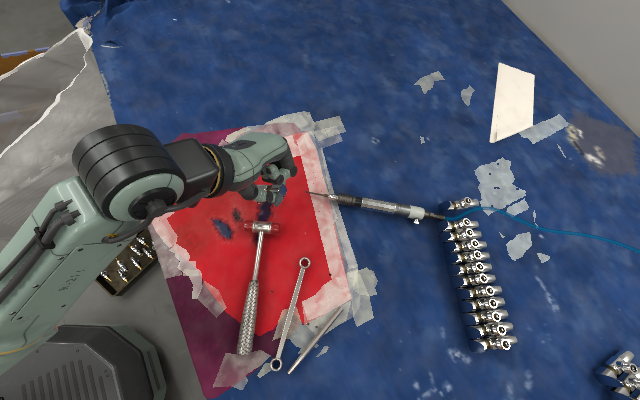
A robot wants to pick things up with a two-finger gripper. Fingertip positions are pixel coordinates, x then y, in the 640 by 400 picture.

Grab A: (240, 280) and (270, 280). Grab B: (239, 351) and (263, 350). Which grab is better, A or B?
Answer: A

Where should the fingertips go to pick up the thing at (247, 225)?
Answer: [[244, 282], [265, 281]]

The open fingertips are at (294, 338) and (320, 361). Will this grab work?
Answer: Yes

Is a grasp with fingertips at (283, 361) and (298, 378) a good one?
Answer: No

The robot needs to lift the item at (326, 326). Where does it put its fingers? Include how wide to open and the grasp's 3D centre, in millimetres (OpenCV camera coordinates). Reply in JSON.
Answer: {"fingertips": [[317, 321], [331, 336]], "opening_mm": 36, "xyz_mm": [8, 229, 471]}

